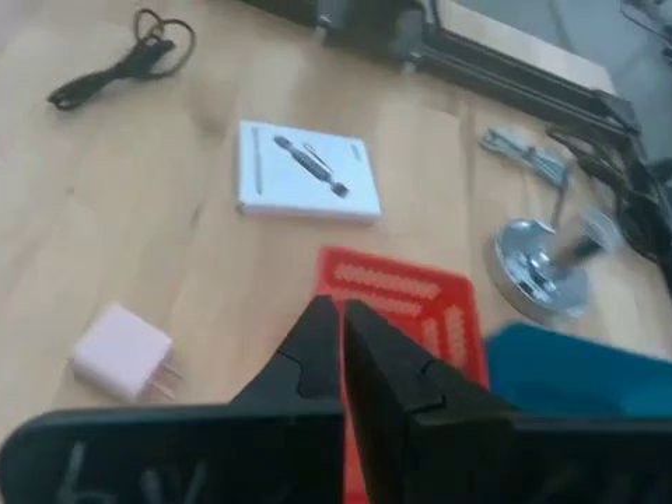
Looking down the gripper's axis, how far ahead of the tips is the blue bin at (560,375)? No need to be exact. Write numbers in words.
Nineteen centimetres
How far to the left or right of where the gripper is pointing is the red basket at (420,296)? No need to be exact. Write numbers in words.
Right by eight centimetres
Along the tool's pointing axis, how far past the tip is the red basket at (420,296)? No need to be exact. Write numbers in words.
Twenty centimetres
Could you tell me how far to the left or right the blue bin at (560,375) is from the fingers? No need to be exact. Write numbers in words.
Right by nineteen centimetres
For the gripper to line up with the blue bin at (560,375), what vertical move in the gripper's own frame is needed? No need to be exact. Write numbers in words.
Down by fifteen centimetres
